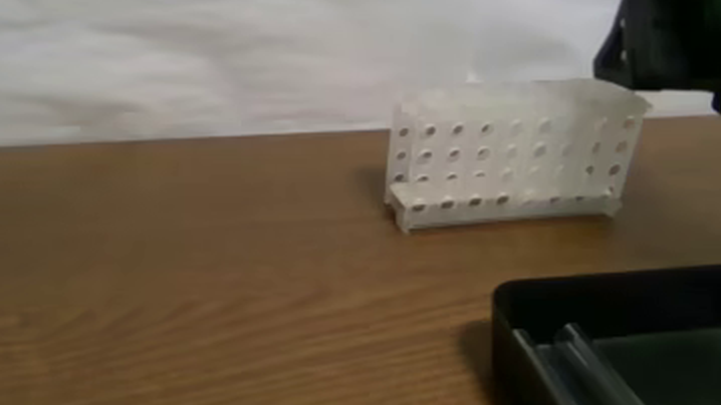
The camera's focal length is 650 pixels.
pixel (366, 279) camera depth (mm) = 431
pixel (683, 341) range from camera (mm) = 398
farther item, pixel (103, 23) vs pixel (75, 365) = pixel (103, 23)
nearer to lens (pixel (719, 277) / pixel (268, 241)) = pixel (719, 277)
pixel (683, 341) distance from pixel (272, 87) (mm) = 393
true distance pixel (366, 279) to pixel (75, 365) (mm) = 188
pixel (272, 87) range from camera (mm) = 608
